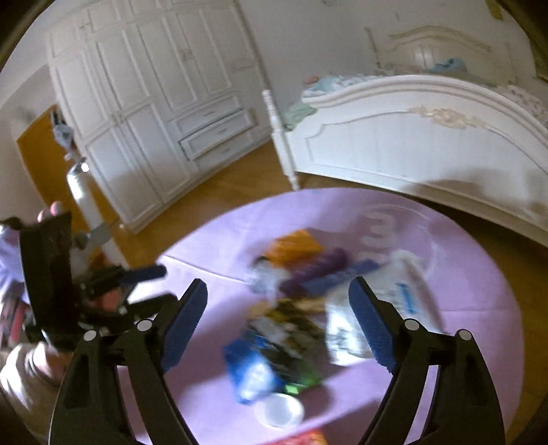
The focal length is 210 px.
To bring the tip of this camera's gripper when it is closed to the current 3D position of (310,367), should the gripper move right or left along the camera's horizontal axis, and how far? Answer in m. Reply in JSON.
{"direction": "right", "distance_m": 0.032}

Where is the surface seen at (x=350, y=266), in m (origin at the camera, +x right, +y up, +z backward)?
(0.085, -0.043, -0.229)

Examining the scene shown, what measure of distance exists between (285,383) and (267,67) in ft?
9.220

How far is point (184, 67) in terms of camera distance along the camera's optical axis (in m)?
1.540

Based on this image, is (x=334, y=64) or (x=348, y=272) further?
(x=334, y=64)

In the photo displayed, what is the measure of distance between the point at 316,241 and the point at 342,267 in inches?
2.15

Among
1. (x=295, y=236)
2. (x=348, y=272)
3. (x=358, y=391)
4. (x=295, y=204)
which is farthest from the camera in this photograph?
(x=295, y=204)

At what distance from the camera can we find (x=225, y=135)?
216.6 cm

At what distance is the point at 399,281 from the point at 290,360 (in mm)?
135

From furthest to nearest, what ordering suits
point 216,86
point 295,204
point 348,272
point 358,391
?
point 216,86 → point 295,204 → point 348,272 → point 358,391

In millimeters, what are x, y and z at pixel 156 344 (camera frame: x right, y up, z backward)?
(-45, -44, -63)

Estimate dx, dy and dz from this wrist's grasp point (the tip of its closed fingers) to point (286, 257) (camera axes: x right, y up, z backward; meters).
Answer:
(0.012, 0.002, -0.127)

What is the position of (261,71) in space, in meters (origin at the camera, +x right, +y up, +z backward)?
(-0.167, 1.913, -2.066)

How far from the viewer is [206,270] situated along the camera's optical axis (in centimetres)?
29.3

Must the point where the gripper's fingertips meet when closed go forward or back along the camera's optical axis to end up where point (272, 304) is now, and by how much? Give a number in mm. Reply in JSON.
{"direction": "forward", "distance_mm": 92}

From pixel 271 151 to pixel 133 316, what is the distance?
215.1cm

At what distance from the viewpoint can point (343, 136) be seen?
2.713 ft

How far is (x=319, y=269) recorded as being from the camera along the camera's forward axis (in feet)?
0.758

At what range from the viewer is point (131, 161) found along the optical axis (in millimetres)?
1549

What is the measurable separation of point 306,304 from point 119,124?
207.7 centimetres

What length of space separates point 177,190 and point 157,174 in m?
0.280

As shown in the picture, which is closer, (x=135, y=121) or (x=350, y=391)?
(x=350, y=391)

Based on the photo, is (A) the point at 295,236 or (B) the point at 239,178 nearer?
(A) the point at 295,236

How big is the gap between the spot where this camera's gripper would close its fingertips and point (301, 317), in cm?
9.1

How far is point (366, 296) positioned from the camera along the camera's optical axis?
89mm

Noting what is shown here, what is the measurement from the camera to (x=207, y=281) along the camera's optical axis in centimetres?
27.6

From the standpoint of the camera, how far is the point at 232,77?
6.417 ft
